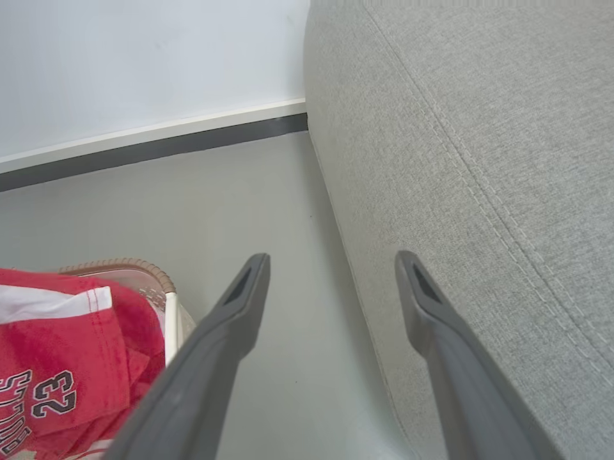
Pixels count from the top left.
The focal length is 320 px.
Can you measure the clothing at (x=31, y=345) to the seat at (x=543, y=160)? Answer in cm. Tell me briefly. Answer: The real-world distance between the clothing at (x=31, y=345) and the seat at (x=543, y=160) is approximately 35.4 centimetres.
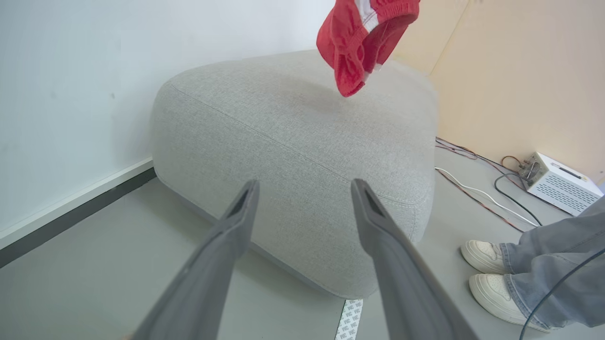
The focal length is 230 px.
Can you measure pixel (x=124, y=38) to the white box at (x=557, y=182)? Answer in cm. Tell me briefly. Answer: The real-world distance between pixel (x=124, y=38) and the white box at (x=557, y=182) is approximately 160.7 centimetres.
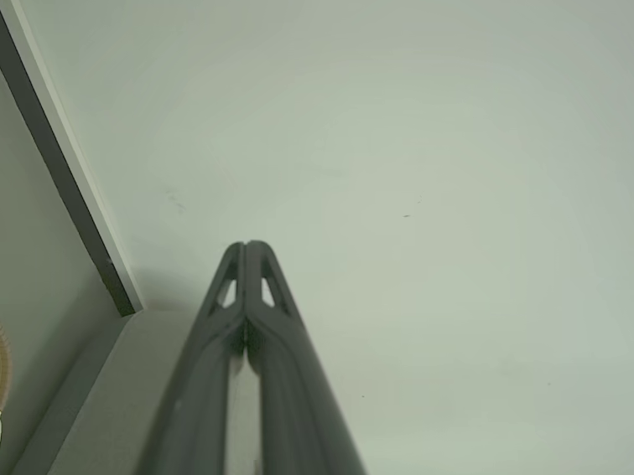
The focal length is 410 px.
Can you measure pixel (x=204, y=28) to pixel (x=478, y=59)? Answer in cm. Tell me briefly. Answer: The real-world distance between pixel (x=204, y=28) and pixel (x=478, y=59) is approximately 29.1 centimetres.
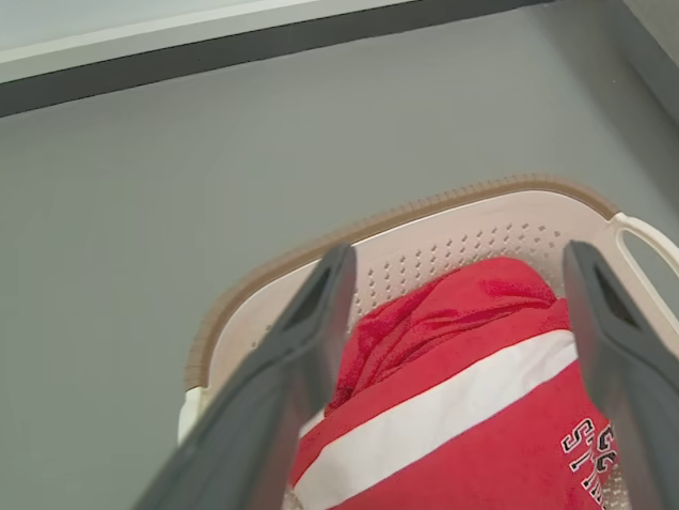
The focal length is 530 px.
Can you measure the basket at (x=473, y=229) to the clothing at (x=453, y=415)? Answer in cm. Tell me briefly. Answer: The real-world distance between the basket at (x=473, y=229) and the clothing at (x=453, y=415) is approximately 12.7 centimetres.
